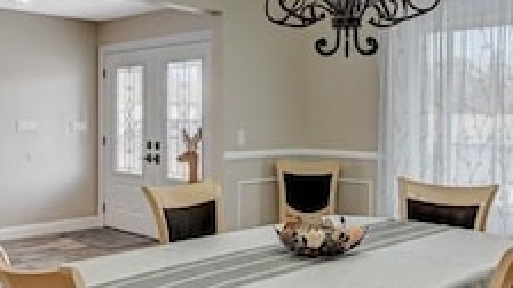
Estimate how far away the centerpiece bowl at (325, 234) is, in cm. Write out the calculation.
Edges: (276, 235), (365, 234)
Physical span ≈ 35.1 cm
Span in pixels = sqrt((365 - 276)^2 + (235 - 234)^2) = 89 px
Focal length ≈ 620 px
Depth = focal length * physical span / span in pixels = 620 * 35.1 / 89 = 244.5 cm
